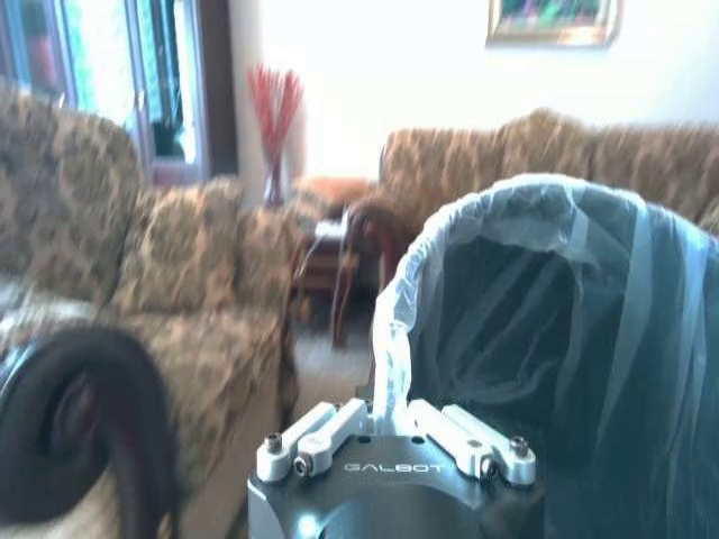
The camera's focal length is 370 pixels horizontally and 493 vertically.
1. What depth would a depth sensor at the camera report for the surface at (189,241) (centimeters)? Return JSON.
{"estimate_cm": 132}
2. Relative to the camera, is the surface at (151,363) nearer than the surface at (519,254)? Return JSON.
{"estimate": false}
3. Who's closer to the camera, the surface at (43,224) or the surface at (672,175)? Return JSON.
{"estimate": "surface at (43,224)"}
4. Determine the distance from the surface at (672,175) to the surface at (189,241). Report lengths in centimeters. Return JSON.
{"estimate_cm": 265}
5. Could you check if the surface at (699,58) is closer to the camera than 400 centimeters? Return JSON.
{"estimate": true}
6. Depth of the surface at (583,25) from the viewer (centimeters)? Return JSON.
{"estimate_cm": 244}
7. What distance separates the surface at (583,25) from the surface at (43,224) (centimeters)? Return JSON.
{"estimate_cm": 302}
